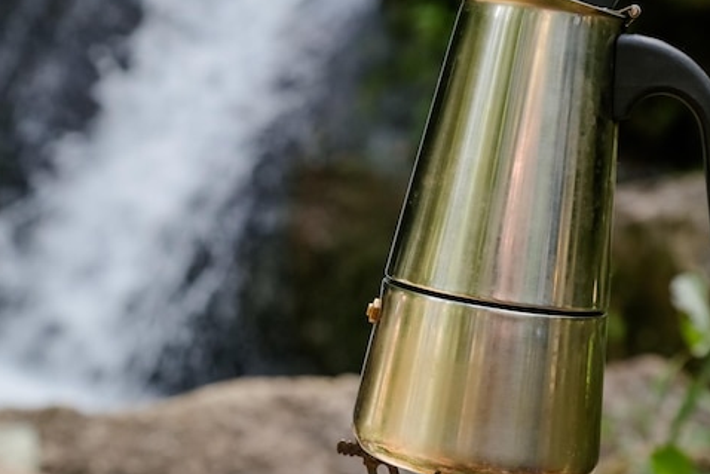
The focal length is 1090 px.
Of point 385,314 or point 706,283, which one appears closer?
point 385,314

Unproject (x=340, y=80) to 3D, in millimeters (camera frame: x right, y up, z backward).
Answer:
(-79, 875, -6113)

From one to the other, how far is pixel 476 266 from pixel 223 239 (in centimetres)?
504

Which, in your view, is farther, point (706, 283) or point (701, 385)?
point (706, 283)

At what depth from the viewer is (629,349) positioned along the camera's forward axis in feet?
14.0

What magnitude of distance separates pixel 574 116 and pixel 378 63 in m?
5.19

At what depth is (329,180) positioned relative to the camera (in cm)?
579

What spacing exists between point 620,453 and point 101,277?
3.61 metres

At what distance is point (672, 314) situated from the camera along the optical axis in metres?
4.12

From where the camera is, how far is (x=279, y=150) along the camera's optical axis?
601 centimetres

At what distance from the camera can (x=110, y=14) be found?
6.89 m

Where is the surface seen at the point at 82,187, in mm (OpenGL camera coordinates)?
(-1591, 286, -6315)

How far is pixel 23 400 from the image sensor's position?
5082mm

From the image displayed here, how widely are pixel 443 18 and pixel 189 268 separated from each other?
1910 mm

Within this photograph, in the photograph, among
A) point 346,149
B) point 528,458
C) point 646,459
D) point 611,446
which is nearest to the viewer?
point 528,458

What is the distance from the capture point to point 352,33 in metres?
6.24

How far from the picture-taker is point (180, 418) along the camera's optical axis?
2.84 meters

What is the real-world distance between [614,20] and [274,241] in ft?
16.1

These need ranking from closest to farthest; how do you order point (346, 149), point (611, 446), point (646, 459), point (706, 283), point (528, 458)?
point (528, 458), point (646, 459), point (611, 446), point (706, 283), point (346, 149)

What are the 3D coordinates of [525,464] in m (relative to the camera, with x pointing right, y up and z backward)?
(0.14, -0.19, -0.94)

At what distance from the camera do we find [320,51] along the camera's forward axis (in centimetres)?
625

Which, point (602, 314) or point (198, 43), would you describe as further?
point (198, 43)

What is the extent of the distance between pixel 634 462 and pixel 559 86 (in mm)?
2035
